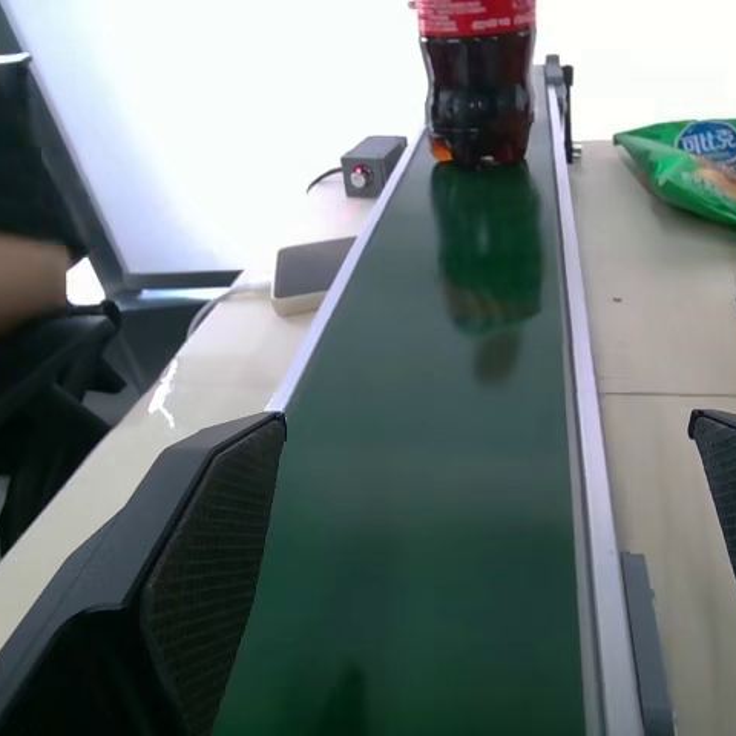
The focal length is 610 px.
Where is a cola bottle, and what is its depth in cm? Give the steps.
Pixel: (474, 75)
Edge pixels: (428, 82), (529, 82)
Size in pixels = 529 - 428 = 101 px
Physical size ≈ 5.7 cm
Depth = focal length * physical size / size in pixels = 610 * 5.7 / 101 = 34.4 cm
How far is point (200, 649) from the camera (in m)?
0.07
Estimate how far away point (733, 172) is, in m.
0.42
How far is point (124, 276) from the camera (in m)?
0.98
